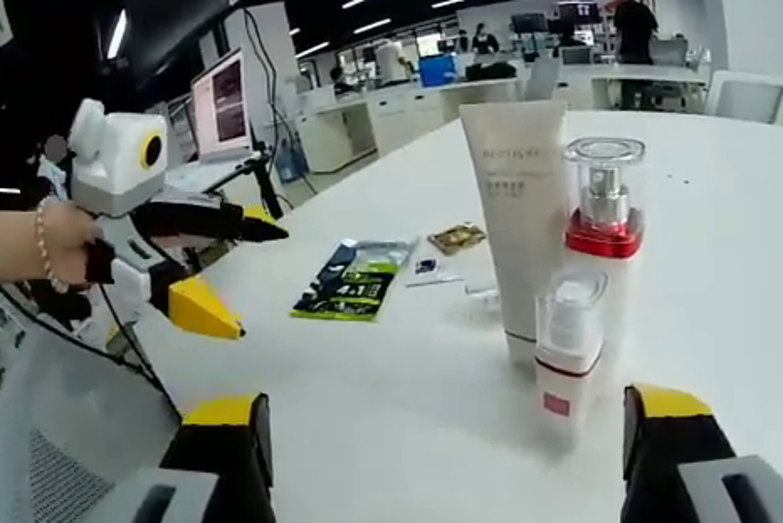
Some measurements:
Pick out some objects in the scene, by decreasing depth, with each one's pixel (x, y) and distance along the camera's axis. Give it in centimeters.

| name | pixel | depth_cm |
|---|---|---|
| computer monitor | [521, 22] | 466.0 |
| computer monitor | [572, 12] | 412.2 |
| white chair | [672, 52] | 283.0 |
| blue box | [437, 71] | 276.0 |
| white chair | [545, 73] | 203.1 |
| computer monitor | [220, 116] | 68.4 |
| gold snack packet | [457, 237] | 45.2 |
| black and green packet | [355, 283] | 40.1 |
| white squeeze tube | [516, 148] | 17.9 |
| red and white bottle | [604, 234] | 15.7 |
| red and white bottle | [570, 343] | 14.3 |

